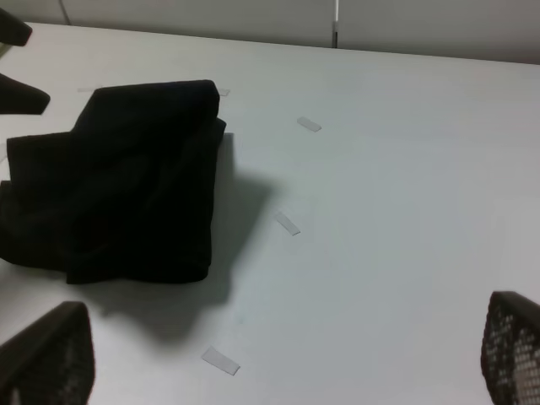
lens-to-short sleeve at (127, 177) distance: 42.6 centimetres
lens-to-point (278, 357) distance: 40.6 centimetres
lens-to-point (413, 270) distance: 45.3 centimetres
